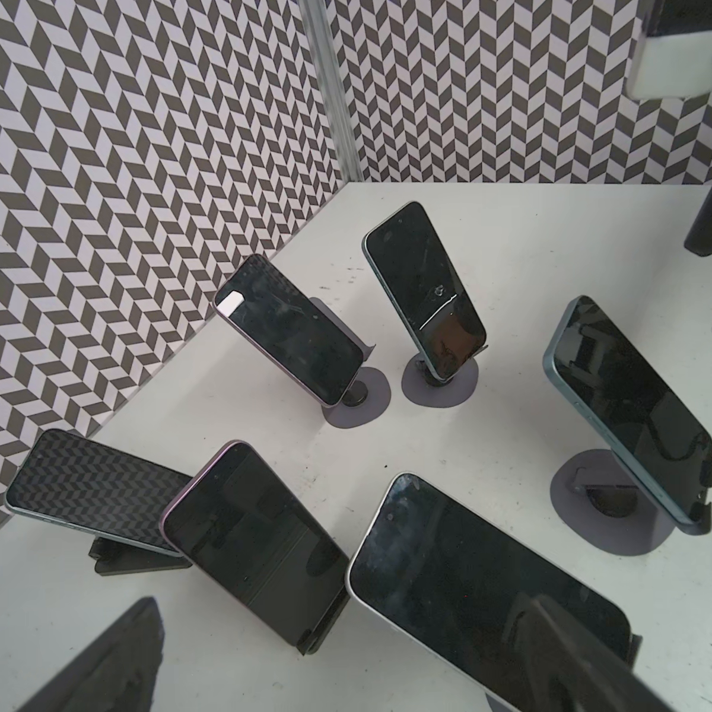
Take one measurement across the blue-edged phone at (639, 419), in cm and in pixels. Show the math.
True size ~ 14.8 cm
Edges: (559, 324), (706, 498)
Size in the image = sqrt((706 - 559)**2 + (498 - 324)**2) = 228 px
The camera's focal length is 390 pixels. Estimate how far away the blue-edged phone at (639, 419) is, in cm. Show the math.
Distance from the camera = focal length * true size / size in the image = 390 * 14.8 / 228 = 25.3 cm
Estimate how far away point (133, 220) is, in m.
0.566
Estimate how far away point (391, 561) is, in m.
0.211
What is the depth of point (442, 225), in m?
0.648
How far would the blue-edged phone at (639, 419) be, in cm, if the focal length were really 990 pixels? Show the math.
Distance from the camera = focal length * true size / size in the image = 990 * 14.8 / 228 = 64.3 cm
